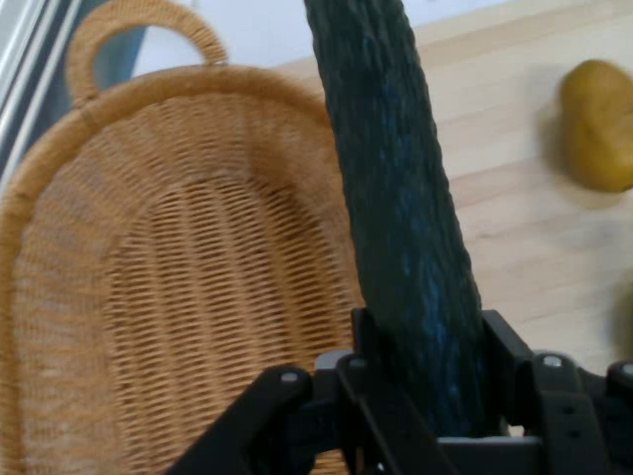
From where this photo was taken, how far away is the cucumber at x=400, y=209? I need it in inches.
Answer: 6.4 in
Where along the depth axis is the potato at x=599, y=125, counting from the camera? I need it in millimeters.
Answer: 383 mm
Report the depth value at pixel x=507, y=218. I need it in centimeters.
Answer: 42.6 cm
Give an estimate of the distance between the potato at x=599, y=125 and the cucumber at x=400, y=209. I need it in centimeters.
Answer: 27.6 cm
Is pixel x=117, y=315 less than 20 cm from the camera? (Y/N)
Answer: N
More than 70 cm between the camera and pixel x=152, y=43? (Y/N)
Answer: N
